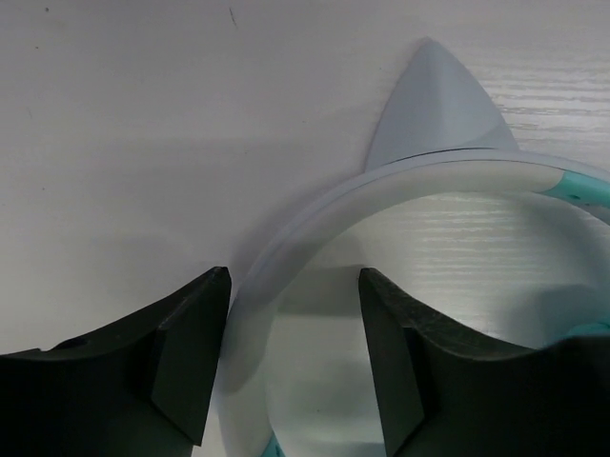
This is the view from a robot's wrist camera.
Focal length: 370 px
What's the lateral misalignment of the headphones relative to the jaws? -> Approximately 2.2 inches to the right.
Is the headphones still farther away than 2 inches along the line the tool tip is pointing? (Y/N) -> N.
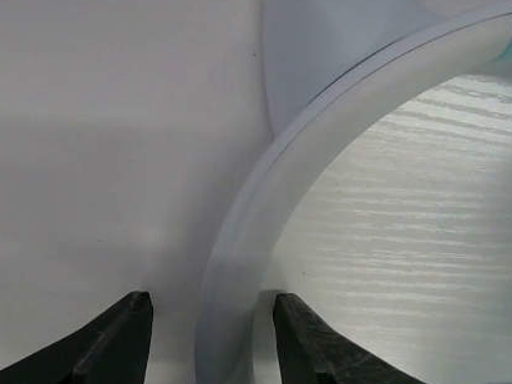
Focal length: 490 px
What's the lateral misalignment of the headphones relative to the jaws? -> Approximately 1.4 inches to the right.
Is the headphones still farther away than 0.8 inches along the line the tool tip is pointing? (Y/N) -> Y.
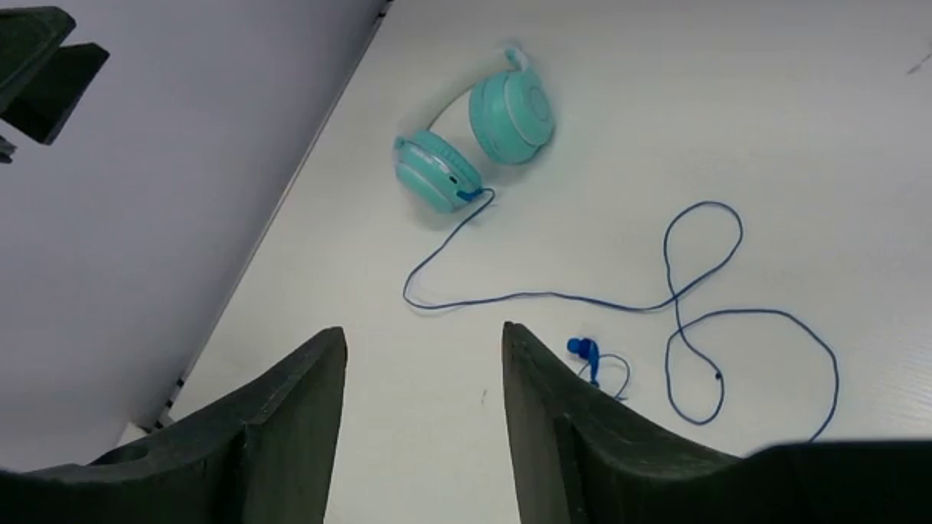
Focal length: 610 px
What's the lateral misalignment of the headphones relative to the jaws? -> Approximately 2.5 inches to the right.
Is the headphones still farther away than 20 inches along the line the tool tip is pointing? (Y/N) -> N.
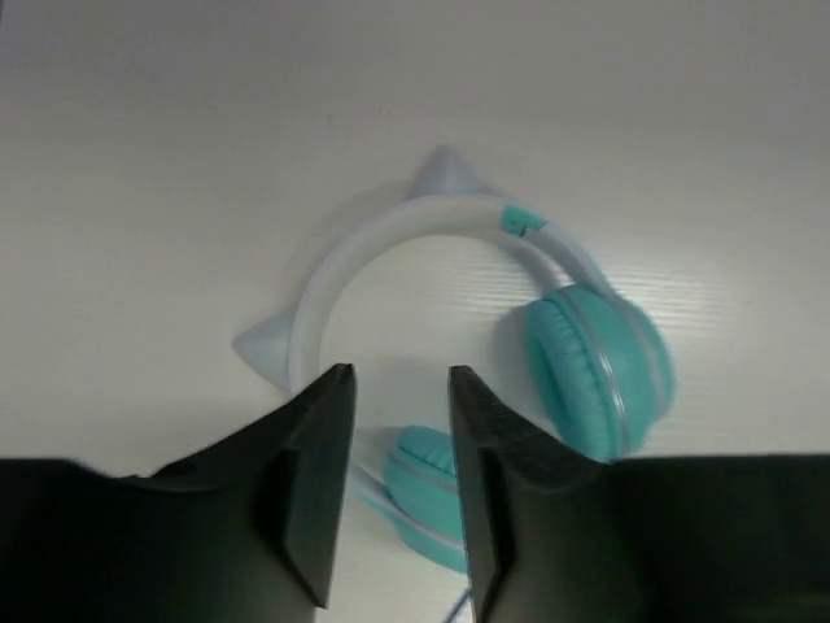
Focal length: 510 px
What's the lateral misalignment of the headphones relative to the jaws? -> Approximately 3.3 inches to the right.
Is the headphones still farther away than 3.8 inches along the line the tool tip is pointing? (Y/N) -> N.
